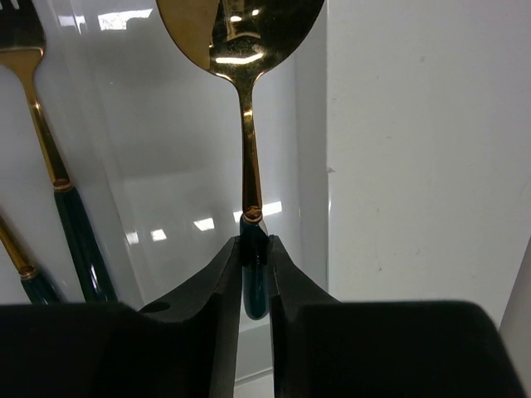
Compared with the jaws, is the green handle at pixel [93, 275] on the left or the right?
left
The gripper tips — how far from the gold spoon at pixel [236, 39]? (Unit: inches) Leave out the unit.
3.3
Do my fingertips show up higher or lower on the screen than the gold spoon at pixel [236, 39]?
lower
